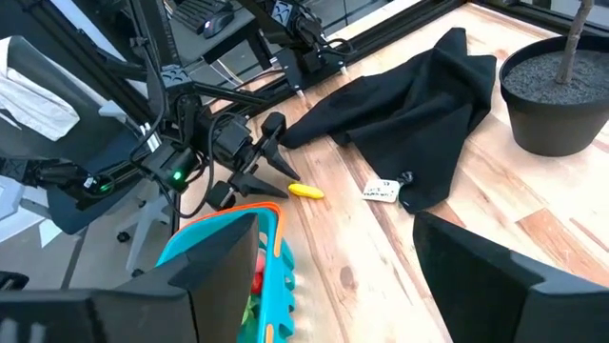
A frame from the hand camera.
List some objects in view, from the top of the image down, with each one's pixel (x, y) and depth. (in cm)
1. black computer mouse: [220, 20]; 102.1 cm
2. white cloth: [34, 107]; 143.4 cm
3. black cloth: [417, 116]; 46.4 cm
4. black plant pot: [540, 129]; 34.2 cm
5. office chair: [95, 142]; 164.5 cm
6. teal plastic basket: [274, 323]; 28.5 cm

